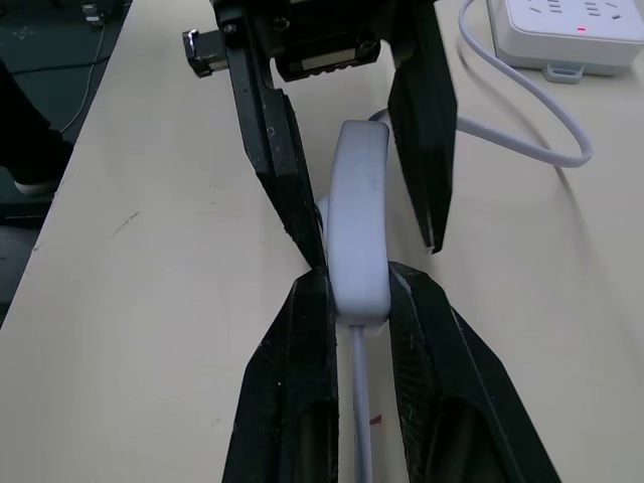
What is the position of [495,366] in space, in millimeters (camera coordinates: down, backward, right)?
(21, -64, 29)

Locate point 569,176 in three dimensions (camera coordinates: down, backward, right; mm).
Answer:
(-38, -232, 149)

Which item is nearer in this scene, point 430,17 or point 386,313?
point 386,313

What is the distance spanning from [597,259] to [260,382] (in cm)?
21.1

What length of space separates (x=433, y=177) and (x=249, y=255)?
4.32 inches

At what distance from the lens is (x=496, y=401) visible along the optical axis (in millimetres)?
60

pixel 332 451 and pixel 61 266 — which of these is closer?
pixel 332 451

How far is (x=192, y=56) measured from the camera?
5.34 inches

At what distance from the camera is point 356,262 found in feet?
0.287

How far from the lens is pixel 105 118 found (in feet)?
0.804

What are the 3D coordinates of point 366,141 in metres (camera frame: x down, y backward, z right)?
(-0.026, -0.102, 0.013)

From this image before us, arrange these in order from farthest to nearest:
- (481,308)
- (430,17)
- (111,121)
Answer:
(111,121) → (481,308) → (430,17)

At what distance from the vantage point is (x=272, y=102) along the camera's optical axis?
116 millimetres

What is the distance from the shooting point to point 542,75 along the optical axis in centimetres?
27.8

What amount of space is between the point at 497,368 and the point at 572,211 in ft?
0.643

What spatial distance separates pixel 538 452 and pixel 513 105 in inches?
10.15

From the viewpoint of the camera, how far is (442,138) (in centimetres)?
11.4

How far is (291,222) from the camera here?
4.47 inches

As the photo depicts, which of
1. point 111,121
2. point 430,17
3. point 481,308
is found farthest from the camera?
point 111,121

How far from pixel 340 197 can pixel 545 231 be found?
166 millimetres

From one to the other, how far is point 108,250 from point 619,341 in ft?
0.824

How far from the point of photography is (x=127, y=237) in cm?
20.2

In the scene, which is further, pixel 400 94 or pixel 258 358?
pixel 400 94
